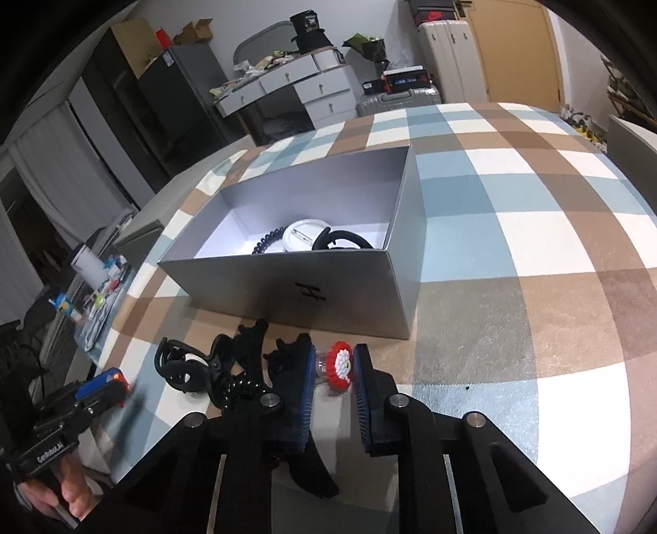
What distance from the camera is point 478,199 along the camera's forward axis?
17.4 centimetres

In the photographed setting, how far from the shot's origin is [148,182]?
2.072m

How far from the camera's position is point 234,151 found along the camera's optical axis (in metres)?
0.522

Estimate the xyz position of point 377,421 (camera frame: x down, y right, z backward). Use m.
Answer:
(0.043, 0.013, -0.071)

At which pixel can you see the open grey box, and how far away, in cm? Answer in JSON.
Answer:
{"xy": [288, 287], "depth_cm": 12.3}

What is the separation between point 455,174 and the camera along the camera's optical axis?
20.6cm

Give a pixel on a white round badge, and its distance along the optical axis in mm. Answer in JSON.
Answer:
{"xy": [302, 235], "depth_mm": 199}

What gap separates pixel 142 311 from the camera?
0.879ft

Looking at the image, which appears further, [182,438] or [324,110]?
[324,110]

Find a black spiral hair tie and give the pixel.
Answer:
[242,388]

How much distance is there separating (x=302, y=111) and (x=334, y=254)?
211.2 centimetres

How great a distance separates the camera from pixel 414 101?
1.012 meters

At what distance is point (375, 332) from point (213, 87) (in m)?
2.276

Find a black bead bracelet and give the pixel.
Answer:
(267, 241)

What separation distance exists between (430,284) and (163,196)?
2.276ft

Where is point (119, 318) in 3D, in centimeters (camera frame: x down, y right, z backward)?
(5.1, -33.3, -28.2)

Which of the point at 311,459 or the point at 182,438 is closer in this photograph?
the point at 182,438

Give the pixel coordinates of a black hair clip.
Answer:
(343, 240)

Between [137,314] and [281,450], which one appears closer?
[281,450]

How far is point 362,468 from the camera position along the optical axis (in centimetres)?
9.3

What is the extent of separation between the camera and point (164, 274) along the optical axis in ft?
0.999

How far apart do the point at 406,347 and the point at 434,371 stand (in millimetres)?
20
